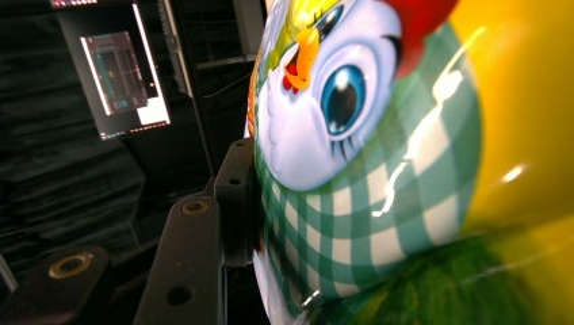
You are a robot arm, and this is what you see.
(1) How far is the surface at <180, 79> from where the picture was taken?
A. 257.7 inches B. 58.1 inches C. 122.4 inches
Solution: B
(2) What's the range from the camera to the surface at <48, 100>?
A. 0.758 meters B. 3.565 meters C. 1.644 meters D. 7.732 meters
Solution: C
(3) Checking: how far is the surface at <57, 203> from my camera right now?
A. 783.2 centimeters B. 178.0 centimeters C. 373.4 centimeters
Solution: B
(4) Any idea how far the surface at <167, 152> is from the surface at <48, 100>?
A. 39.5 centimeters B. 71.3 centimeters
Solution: B
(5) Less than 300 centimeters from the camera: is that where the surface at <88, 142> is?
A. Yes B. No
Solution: A
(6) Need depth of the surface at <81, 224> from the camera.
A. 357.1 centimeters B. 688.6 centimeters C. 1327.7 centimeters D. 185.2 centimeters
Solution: D
